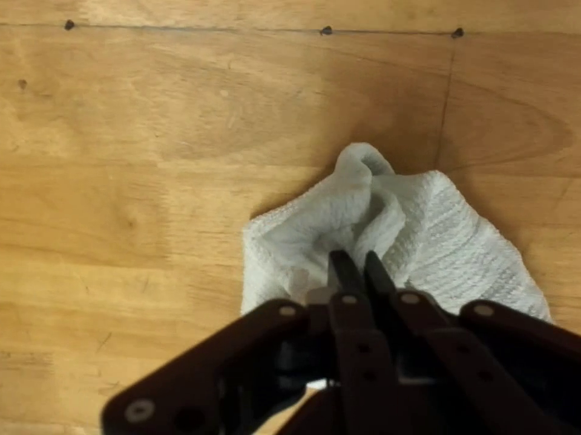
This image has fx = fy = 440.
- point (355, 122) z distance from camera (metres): 0.255
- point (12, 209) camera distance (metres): 0.290
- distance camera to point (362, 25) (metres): 0.237
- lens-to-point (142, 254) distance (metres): 0.296
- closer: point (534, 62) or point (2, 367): point (534, 62)
